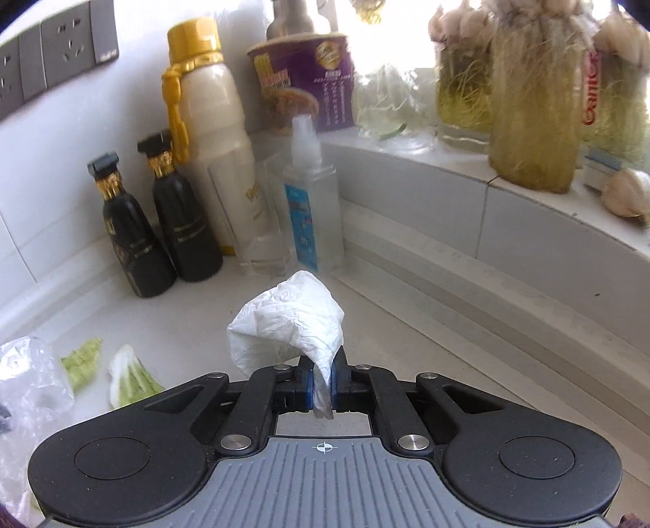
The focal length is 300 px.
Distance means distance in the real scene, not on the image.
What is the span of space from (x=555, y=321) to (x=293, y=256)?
221mm

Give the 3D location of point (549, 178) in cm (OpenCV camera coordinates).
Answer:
(12.9, -6.1, 13.5)

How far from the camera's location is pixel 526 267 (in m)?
0.151

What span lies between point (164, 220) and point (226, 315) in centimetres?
11.0

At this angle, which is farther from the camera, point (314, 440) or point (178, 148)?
point (178, 148)

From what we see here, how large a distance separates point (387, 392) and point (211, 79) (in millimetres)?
273

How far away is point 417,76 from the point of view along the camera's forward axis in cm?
19.8

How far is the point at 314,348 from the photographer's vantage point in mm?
107

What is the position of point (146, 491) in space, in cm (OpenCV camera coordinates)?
(-3.2, 3.7, 3.6)

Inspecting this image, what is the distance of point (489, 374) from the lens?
17.6 cm

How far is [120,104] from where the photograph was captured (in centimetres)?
21.9

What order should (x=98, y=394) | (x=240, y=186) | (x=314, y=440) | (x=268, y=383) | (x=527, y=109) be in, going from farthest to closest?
(x=240, y=186)
(x=98, y=394)
(x=527, y=109)
(x=268, y=383)
(x=314, y=440)

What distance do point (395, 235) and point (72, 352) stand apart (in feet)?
1.068

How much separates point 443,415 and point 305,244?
20.7 centimetres

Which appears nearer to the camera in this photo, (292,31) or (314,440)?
(314,440)

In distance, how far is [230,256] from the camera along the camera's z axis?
0.313m

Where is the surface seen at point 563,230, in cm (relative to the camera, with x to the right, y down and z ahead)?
(12.6, -2.7, 12.5)

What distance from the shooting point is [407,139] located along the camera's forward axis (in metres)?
0.210

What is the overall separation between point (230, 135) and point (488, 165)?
0.715ft

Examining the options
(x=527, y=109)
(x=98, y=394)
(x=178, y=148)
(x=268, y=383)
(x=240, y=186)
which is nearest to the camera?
(x=268, y=383)

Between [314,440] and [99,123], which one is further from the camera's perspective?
[99,123]

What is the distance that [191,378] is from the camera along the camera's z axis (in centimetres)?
20.0

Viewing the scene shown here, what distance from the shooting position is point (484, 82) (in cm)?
15.5
